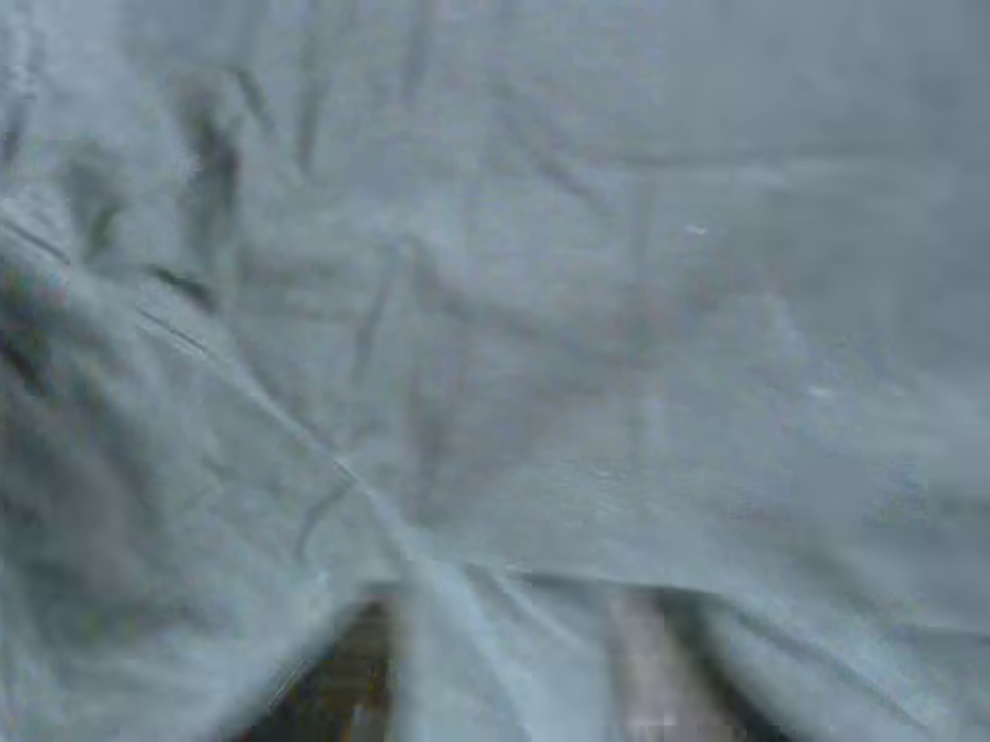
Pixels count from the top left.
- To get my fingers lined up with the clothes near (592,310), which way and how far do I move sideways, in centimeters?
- I'd say 1.8 centimeters to the right.
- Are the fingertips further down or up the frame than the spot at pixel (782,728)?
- The fingertips are further up in the frame.
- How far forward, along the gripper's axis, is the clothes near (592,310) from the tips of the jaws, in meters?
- 0.105 meters.
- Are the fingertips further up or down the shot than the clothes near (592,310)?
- In the shot, the fingertips appear further down.
